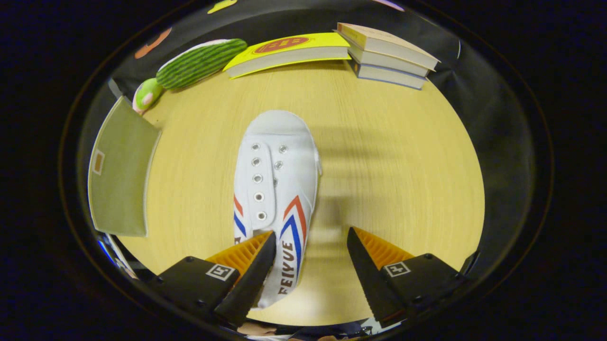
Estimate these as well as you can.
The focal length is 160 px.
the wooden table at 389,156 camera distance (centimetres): 18.6
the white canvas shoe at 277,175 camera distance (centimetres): 13.9
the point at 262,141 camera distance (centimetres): 14.7
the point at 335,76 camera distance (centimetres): 25.0
